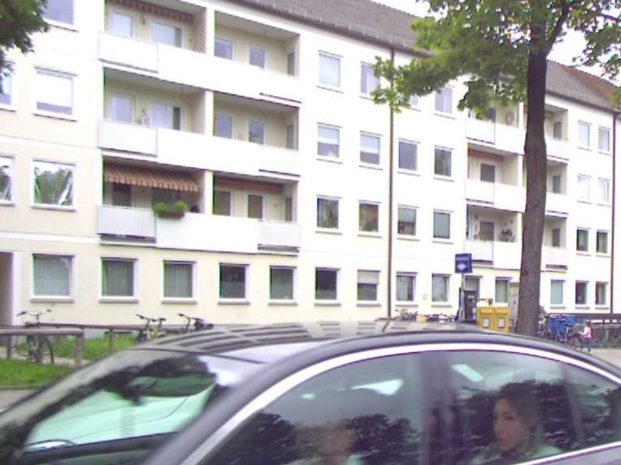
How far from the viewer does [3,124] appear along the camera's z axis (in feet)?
90.9

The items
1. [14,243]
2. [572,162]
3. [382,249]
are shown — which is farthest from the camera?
[572,162]

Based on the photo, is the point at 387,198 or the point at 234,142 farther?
the point at 387,198

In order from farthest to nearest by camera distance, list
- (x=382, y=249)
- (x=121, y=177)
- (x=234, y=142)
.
(x=382, y=249) > (x=234, y=142) > (x=121, y=177)

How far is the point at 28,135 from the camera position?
2811cm

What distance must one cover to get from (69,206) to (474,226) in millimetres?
20460

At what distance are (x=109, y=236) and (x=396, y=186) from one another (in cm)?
1327

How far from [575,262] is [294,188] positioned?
1850 centimetres

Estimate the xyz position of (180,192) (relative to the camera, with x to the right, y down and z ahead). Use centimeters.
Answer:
(-485, -142, 3231)

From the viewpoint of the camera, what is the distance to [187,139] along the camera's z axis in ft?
102

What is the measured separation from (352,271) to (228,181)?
6398 millimetres

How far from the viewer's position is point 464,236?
38858 mm

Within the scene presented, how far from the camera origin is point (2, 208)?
27.5 m

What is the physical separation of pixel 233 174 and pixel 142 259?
5.36 m

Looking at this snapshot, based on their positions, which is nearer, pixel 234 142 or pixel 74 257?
pixel 74 257

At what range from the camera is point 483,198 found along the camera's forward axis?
39.8m

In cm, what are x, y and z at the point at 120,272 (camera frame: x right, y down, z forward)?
(-661, 143, 2988)

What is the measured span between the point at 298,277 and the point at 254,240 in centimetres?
256

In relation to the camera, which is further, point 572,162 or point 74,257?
point 572,162

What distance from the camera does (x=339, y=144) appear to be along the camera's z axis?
3508cm

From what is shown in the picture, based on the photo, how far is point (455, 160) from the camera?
3881 centimetres

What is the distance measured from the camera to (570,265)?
43424 millimetres

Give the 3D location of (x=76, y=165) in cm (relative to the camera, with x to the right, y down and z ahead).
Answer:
(-769, -209, 2887)
